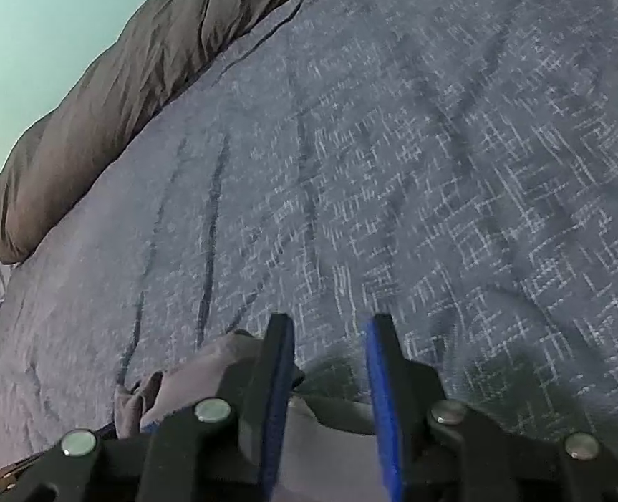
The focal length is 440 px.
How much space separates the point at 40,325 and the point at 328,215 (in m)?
0.650

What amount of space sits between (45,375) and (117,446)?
56.8 centimetres

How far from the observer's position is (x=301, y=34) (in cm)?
52.6

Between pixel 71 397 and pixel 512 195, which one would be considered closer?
pixel 512 195

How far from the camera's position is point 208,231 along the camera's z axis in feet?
1.267

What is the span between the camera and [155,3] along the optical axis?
2.537ft

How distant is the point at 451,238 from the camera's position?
203mm

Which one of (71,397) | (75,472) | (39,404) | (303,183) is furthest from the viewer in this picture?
(39,404)

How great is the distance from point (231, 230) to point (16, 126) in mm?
1252

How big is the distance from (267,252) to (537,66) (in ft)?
0.692

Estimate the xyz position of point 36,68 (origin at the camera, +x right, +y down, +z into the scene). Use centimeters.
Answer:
(-81.4, -51.6, 103.9)

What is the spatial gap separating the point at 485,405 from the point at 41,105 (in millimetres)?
1405

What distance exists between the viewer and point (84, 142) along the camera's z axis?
84.9cm

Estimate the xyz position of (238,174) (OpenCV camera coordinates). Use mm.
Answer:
(-67, -72, 410)

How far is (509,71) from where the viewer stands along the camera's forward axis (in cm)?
22.9

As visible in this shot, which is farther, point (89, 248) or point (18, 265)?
point (18, 265)

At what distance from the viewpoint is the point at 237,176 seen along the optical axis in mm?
410

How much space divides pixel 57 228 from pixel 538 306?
1.085 meters

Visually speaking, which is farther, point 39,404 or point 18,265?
point 18,265

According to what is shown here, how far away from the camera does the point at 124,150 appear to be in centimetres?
85.8

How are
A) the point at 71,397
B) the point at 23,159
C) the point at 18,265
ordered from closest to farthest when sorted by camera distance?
the point at 71,397 → the point at 23,159 → the point at 18,265

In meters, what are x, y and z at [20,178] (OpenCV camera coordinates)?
(-0.785, -0.179, 1.001)

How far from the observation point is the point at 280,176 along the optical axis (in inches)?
13.57
